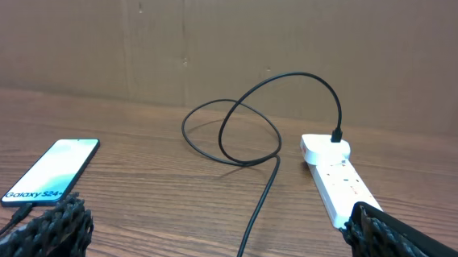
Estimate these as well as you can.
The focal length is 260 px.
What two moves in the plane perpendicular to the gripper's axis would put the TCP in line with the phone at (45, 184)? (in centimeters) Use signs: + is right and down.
-24.8, 16.2

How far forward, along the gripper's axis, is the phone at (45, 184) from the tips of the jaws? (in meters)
0.215

